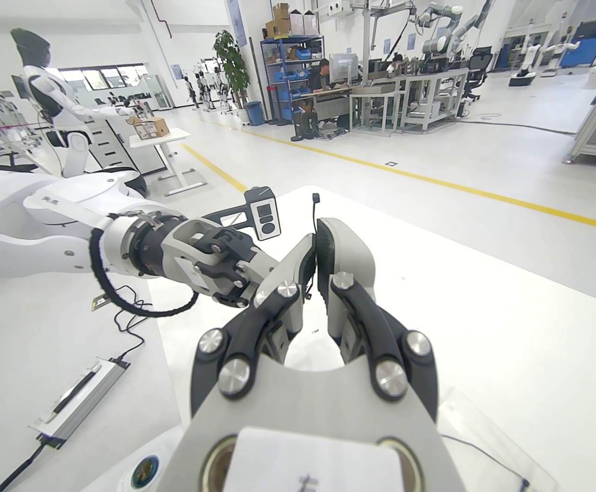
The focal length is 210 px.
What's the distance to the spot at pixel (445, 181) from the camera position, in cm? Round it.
~214 centimetres
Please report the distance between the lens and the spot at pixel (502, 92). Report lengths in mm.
~4758 millimetres
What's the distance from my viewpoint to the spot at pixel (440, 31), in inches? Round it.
~119 inches
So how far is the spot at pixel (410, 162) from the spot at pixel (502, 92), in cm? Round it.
~442 centimetres
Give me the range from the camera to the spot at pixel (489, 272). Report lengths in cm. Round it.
~41 centimetres
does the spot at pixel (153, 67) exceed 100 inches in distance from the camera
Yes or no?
yes
